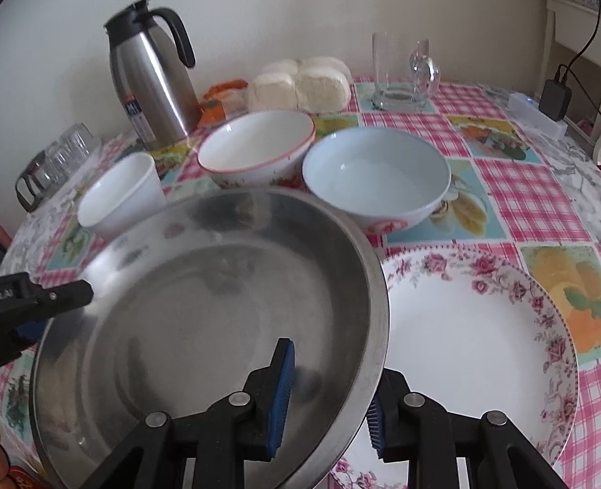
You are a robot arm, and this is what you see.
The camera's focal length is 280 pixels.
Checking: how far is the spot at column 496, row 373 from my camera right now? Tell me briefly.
Measured from the camera, the spot at column 496, row 373 is 0.135 metres away.
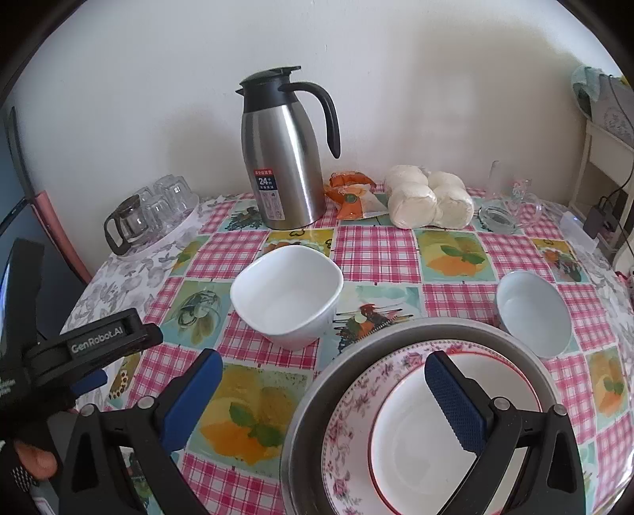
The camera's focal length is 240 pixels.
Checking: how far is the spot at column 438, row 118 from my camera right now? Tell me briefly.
Measured from the camera, the spot at column 438, row 118 is 0.402 metres away.
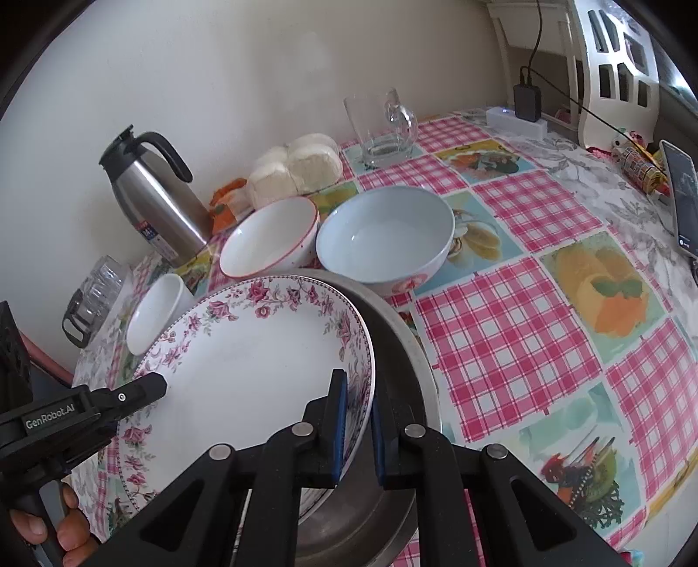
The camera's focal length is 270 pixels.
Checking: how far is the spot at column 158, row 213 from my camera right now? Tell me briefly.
Measured from the camera, the spot at column 158, row 213 is 0.340 metres away.
